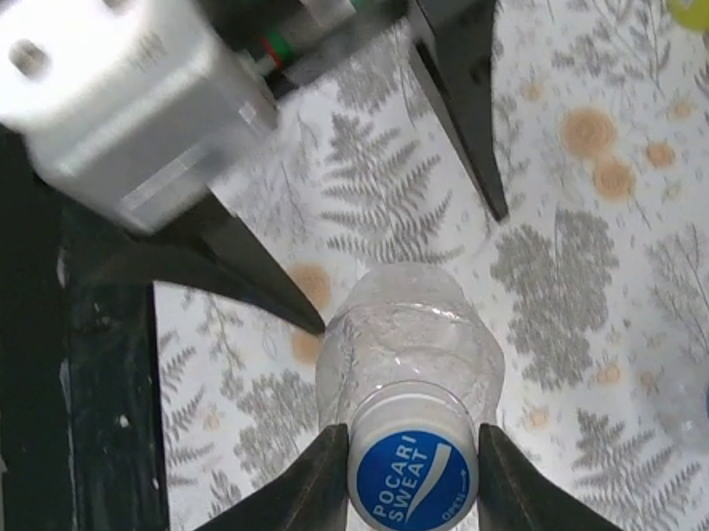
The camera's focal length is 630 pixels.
the label at (412, 483) width (real):
2.5 cm
depth reading for the label at (412, 483):
13.7 cm
